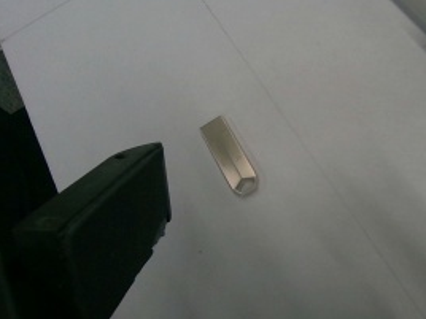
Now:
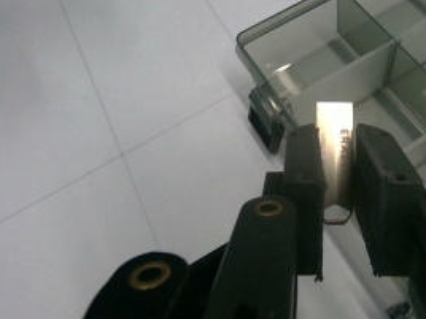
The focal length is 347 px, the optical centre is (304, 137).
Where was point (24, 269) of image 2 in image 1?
[85, 43]
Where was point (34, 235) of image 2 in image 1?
[89, 17]
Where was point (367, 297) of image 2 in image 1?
[421, 34]
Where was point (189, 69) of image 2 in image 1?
out of view
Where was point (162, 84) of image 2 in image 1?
out of view
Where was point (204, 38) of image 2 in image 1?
out of view
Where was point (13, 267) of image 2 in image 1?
[74, 43]
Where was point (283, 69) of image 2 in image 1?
out of view
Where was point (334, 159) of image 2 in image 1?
out of view
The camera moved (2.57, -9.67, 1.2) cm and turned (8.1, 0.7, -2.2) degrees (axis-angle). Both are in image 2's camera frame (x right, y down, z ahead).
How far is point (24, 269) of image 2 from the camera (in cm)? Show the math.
Match in image 1: (85, 43)
Lens distortion: small
Without the rotation = (85, 43) rotated by (-8.1, -0.7, 2.2) degrees = (88, 85)
Shift in y = 85 - 269 = -184 px
Pixels from centre = 85 - 137 = -52 px
Depth = (focal length * move down - pixels from centre * move ahead) / shift = (347 * (-9.67) - (-52) * 1.2) / (-184) = (-3355.49 - (-62.4)) / (-184) = -3293.09 / (-184) = 17.9 cm
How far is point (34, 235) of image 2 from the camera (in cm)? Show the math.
Match in image 1: (89, 17)
Lens distortion: small
Without the rotation = (89, 17) rotated by (-8.1, -0.7, 2.2) degrees = (95, 61)
Shift in y = 61 - 235 = -174 px
Pixels from centre = 61 - 137 = -76 px
Depth = (focal length * move down - pixels from centre * move ahead) / shift = (347 * (-9.67) - (-76) * 1.2) / (-174) = (-3355.49 - (-91.2)) / (-174) = -3264.29 / (-174) = 18.8 cm
